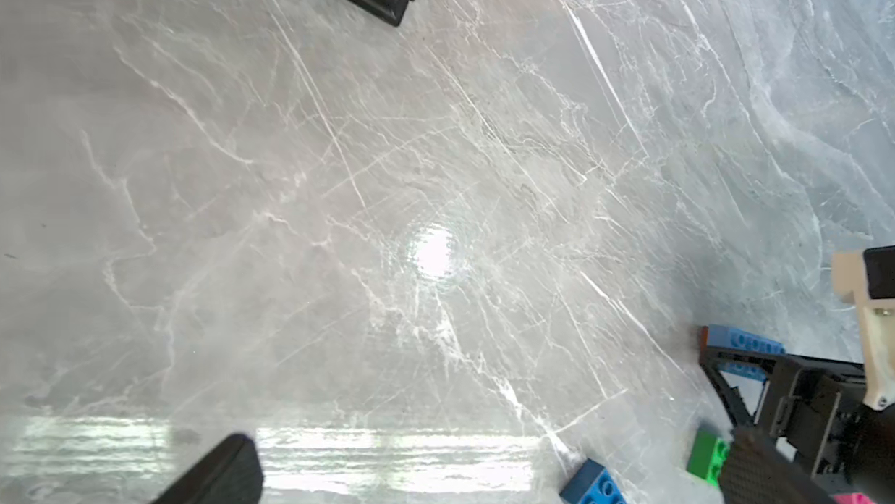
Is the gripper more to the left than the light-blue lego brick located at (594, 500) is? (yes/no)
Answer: Yes
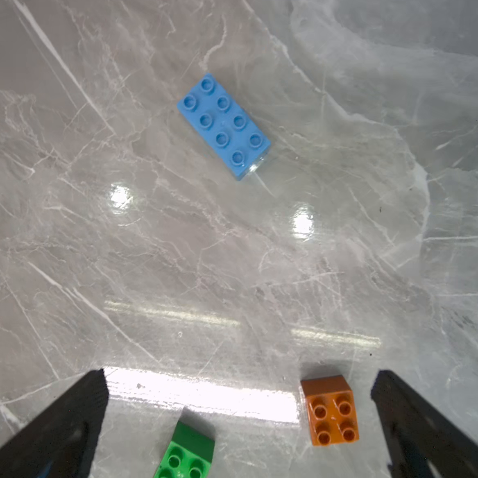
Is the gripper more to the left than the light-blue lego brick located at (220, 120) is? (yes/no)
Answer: No
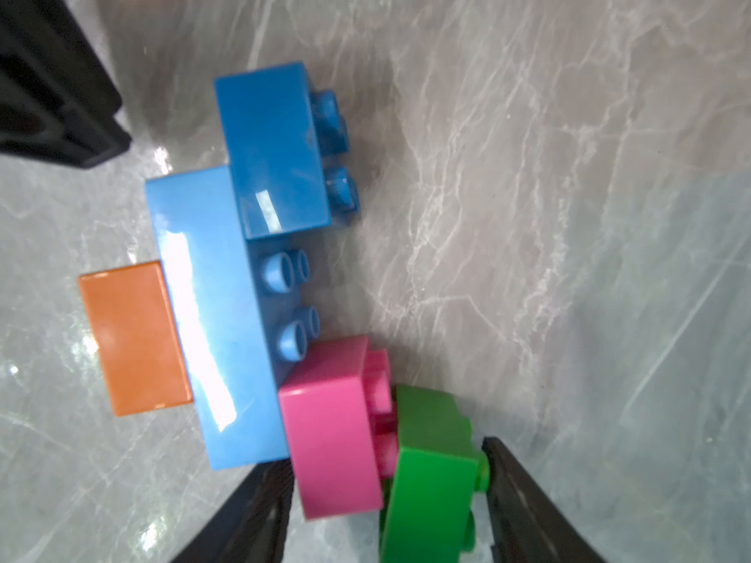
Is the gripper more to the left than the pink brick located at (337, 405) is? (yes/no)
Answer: No
